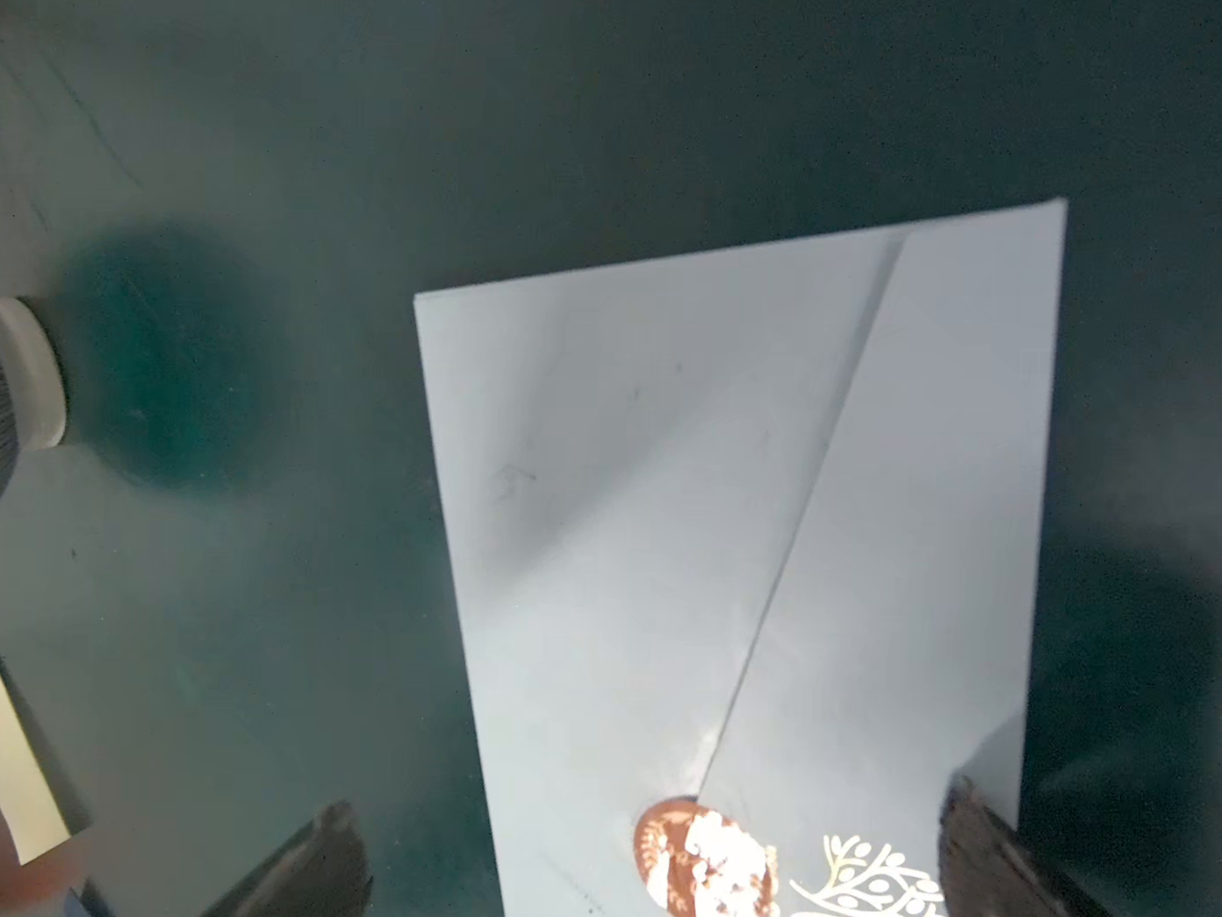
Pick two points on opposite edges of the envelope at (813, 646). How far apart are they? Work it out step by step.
Physical span ≈ 11.5 cm
Edges: (471, 694), (1029, 617)
Apparent span = √((1029 - 471)² + (694 - 617)²) = 563 px
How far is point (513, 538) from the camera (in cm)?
12.7
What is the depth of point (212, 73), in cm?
14.0
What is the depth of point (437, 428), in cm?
13.0
